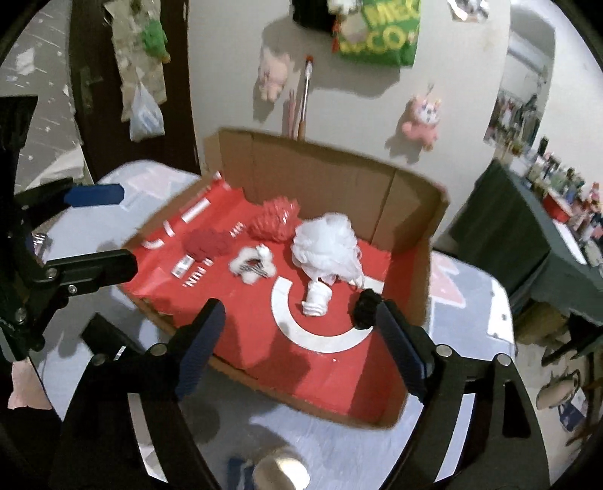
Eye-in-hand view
- Compute the depth of the black soft ball at pixel (366, 309) in camera coordinates. Reply in plain English.
- Looking through the camera, the black soft ball at pixel (366, 309) is about 10.0 inches away.
- Say whether the white fluffy bunny scrunchie at pixel (253, 264) is located less than 30 inches from the camera that shot this. (Y/N)
- Y
- What distance separates the cardboard box at pixel (407, 196) from the camera? Reply in plain English.
- The cardboard box at pixel (407, 196) lies at roughly 11.1 inches from the camera.
- Tell me the distance from the camera to the grey printed cloth at pixel (467, 302). Reply in plain English.
- The grey printed cloth at pixel (467, 302) sits 11.4 inches from the camera.
- how far away is the small white roll at pixel (317, 300) from the camera in this shot
Reply in plain English.
- Along the camera's viewing axis, the small white roll at pixel (317, 300) is 10.3 inches out.
- Find the distance between the black soft ball at pixel (366, 309) and the small white roll at pixel (317, 300). Reply in plain English.
- The black soft ball at pixel (366, 309) and the small white roll at pixel (317, 300) are 2.3 inches apart.
- The spot at pixel (259, 52) vs the spot at pixel (339, 192), which is nearer the lens? Reply in plain English.
- Looking at the spot at pixel (259, 52) and the spot at pixel (339, 192), the camera sits closer to the spot at pixel (339, 192).
